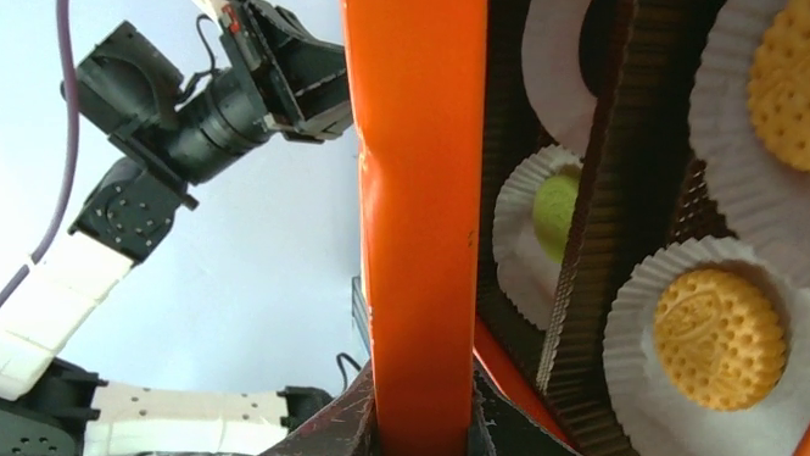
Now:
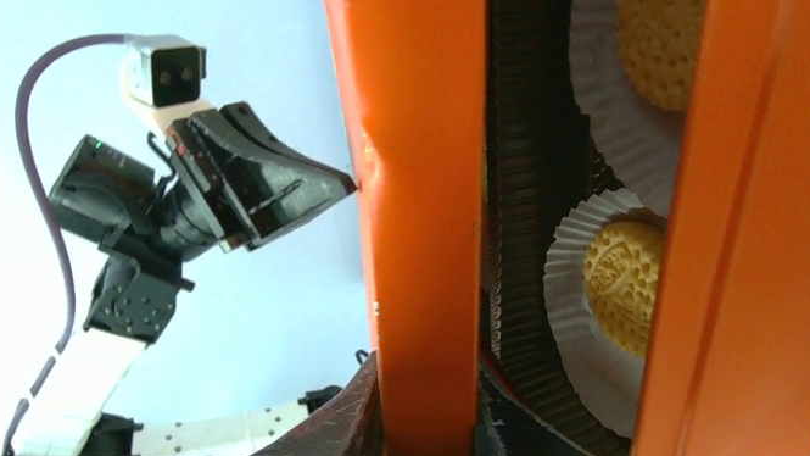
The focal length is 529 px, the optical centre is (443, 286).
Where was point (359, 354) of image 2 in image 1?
[341, 357]
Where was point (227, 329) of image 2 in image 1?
[200, 307]
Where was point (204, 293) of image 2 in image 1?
[182, 265]
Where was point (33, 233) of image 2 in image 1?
[3, 174]
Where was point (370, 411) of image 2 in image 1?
on the gripper
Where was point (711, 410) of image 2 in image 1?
out of view
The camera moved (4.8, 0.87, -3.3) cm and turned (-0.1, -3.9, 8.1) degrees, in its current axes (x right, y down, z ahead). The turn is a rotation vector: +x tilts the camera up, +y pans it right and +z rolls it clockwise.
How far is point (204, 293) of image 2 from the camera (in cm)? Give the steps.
In image 1: (182, 265)
Lens distortion: small
Without the rotation = (182, 265) rotated by (0.1, 3.9, -8.1) degrees = (225, 298)
Disparity in x = 225 − 204 = 21 px
Pixels from centre = 225 − 443 = -218 px
Depth = (focal length × move right − pixels from centre × move ahead) ÷ disparity = (529 × 4.8 − (-218) × (-3.3)) ÷ 21 = (2539.2 − 719.4) ÷ 21 = 1819.8 ÷ 21 = 86.7 cm
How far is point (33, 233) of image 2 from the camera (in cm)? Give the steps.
In image 1: (3, 174)
Lens distortion: small
Without the rotation = (3, 174) rotated by (0.1, 3.9, -8.1) degrees = (50, 236)
Disparity in x = 50 − 33 = 17 px
Pixels from centre = 50 − 443 = -393 px
Depth = (focal length × move right − pixels from centre × move ahead) ÷ disparity = (529 × 4.8 − (-393) × (-3.3)) ÷ 17 = (2539.2 − 1296.9) ÷ 17 = 1242.3 ÷ 17 = 73.1 cm
